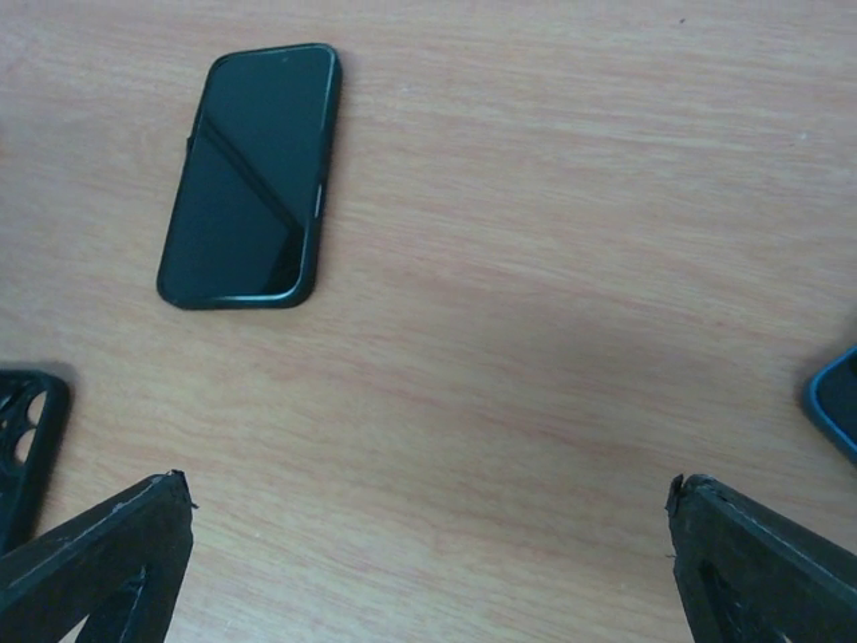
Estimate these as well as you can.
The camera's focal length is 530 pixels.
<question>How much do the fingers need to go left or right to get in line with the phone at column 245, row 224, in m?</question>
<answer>Relative to the jaws, the side-to-side position of the phone at column 245, row 224 is 0.086 metres left.</answer>
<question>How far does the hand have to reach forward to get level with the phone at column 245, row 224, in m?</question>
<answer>The axial distance from the jaws to the phone at column 245, row 224 is 0.168 metres.</answer>
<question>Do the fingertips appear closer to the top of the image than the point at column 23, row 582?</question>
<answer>Yes.</answer>
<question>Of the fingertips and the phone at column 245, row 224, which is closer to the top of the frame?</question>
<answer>The phone at column 245, row 224 is nearer the top of the frame than the fingertips.</answer>
